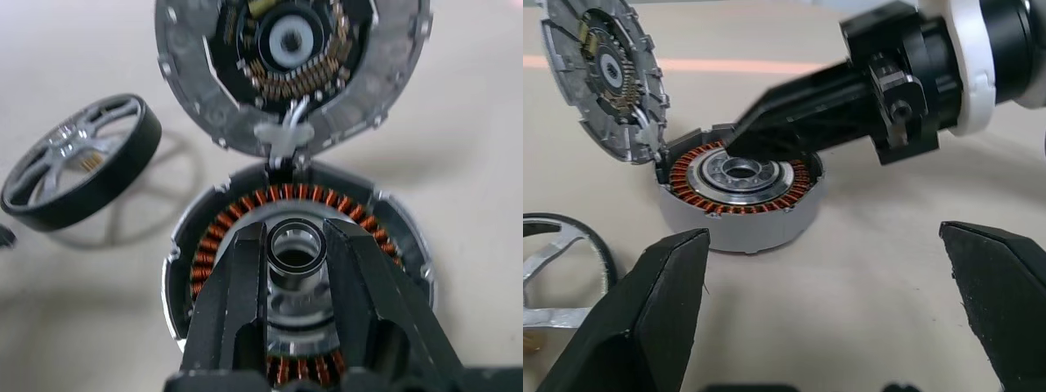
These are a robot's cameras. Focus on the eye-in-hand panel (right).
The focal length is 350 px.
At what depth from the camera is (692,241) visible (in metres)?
0.090

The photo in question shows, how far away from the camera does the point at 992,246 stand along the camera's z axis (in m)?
0.080

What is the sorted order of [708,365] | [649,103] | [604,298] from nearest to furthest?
[604,298], [708,365], [649,103]

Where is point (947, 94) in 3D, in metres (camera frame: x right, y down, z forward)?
(0.068, -0.043, 0.143)

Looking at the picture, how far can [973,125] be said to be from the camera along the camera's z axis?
5.68 inches

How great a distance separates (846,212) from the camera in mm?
188

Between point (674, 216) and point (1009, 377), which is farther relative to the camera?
point (674, 216)

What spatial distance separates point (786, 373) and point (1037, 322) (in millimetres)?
82

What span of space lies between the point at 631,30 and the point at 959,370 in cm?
20.2

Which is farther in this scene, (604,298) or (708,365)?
(708,365)

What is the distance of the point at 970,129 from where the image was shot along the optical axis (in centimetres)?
14.2

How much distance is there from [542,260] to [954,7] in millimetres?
176

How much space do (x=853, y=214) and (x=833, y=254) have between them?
0.032 metres

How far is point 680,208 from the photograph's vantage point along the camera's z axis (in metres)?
0.150

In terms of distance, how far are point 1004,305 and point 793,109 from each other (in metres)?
0.120

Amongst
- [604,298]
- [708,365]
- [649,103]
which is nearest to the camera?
[604,298]

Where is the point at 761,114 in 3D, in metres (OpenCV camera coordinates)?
(-0.011, -0.040, 0.169)

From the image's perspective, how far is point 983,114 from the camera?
137mm

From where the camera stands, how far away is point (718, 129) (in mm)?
193

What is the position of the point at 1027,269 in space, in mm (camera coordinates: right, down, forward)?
(49, 15, 68)

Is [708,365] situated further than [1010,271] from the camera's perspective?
Yes

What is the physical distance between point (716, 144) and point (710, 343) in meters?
0.106

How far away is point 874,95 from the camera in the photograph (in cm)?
14.9
